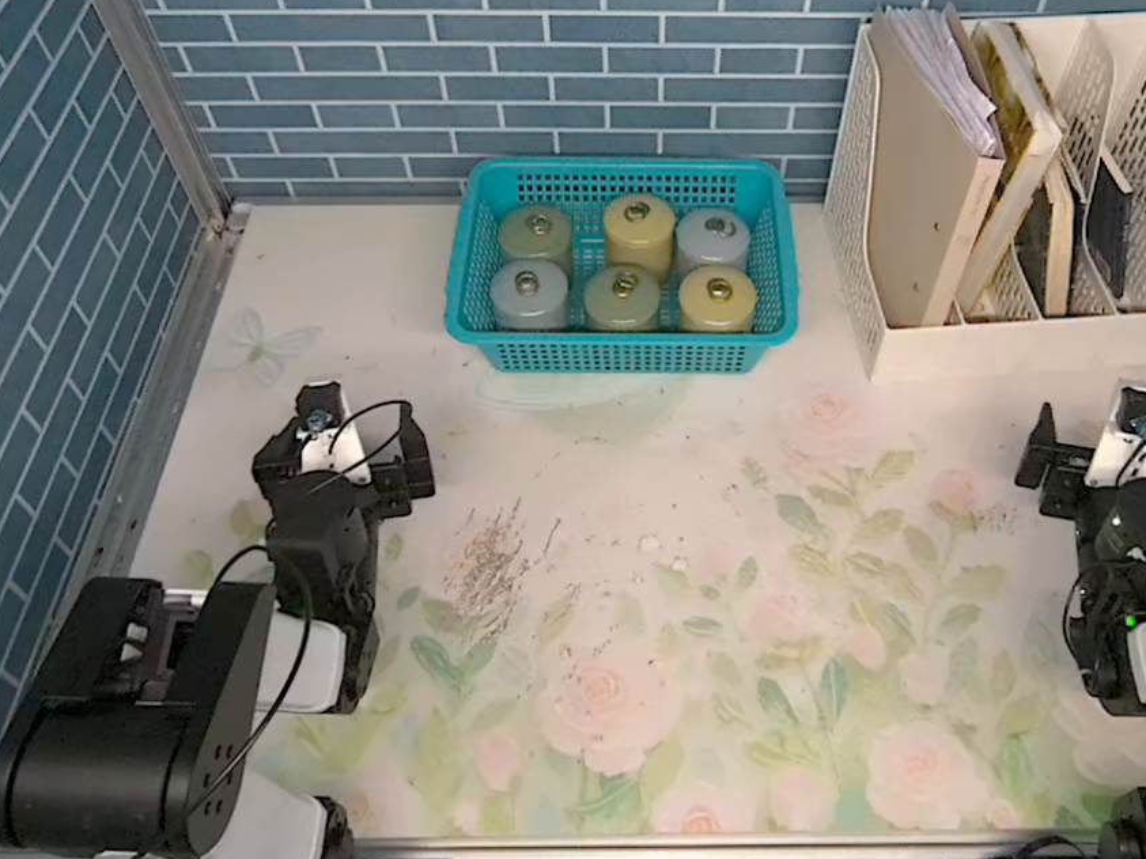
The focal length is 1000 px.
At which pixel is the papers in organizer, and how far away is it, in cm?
(933, 44), 96.3 cm
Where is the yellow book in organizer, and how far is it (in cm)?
(1016, 132), 94.3 cm
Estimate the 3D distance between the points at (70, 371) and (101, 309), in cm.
8.0
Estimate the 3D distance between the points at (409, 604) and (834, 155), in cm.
66.3
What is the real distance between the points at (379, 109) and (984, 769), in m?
0.919
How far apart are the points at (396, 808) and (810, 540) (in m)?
0.426
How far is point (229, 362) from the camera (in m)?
1.087
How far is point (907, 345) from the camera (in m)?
1.039
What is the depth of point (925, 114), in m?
0.894
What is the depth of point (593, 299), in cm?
103.6
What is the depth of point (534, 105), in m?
1.163
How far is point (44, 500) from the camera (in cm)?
93.2
